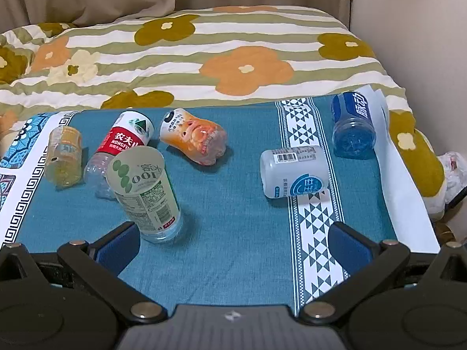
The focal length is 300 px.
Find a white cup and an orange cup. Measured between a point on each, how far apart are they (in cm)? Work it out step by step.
White cup: at (294, 171), depth ≈ 33.2 cm
Orange cup: at (196, 141), depth ≈ 37.7 cm
Difference across the image ≈ 12.3 cm
Depth difference = 37.7 - 33.2 = 4.5 cm
Straight-line distance = √(difference across the image² + depth difference²) = √(12.3² + 4.5²) = 13.1 cm
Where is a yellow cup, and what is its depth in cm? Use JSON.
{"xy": [64, 157], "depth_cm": 36.9}
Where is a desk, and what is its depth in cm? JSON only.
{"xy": [247, 212], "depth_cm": 36.1}
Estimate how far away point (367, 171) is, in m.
0.388
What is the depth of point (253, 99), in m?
0.801
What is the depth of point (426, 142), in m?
0.592
